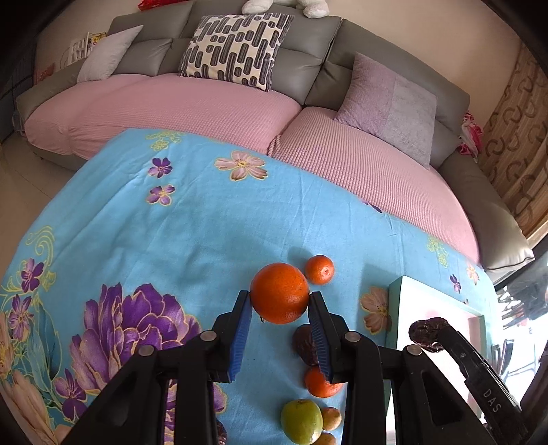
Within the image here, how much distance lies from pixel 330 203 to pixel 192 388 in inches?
12.81

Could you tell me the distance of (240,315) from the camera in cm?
9.1

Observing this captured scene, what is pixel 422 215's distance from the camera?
425 mm

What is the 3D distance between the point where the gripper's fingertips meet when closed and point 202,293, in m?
0.109

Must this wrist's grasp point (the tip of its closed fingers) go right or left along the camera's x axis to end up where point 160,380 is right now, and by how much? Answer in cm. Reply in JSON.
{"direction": "left", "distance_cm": 4.2}

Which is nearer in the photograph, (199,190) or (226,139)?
(199,190)

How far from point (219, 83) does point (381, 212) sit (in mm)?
663

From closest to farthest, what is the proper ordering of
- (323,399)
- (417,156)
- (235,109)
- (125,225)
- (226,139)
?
1. (323,399)
2. (125,225)
3. (226,139)
4. (235,109)
5. (417,156)

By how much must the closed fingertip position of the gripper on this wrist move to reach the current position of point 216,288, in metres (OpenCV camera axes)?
(-0.064, 0.015, 0.082)

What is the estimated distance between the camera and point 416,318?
25.1 cm

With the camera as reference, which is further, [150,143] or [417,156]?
[417,156]

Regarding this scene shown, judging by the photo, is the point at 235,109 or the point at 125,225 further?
the point at 235,109

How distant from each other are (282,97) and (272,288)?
79.9 cm

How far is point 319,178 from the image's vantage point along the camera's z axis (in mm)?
366

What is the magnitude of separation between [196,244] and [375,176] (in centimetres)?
40.8

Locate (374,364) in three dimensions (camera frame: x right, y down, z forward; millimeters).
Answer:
(33, 42, 57)

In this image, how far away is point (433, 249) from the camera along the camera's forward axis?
358 mm

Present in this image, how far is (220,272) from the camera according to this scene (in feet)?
0.733

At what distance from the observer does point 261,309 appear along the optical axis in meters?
0.113

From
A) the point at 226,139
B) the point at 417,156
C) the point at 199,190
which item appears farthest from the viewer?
the point at 417,156

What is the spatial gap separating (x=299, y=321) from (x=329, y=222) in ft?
0.519

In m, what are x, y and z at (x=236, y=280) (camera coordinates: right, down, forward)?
(-0.045, 0.043, 0.224)

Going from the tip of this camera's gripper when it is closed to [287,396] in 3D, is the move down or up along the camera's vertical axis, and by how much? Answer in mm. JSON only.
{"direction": "down", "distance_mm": 117}

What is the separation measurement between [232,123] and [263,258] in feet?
1.170

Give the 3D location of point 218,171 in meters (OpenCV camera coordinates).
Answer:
(-0.092, -0.108, 0.304)

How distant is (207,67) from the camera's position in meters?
0.534

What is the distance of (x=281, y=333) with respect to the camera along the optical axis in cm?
20.3
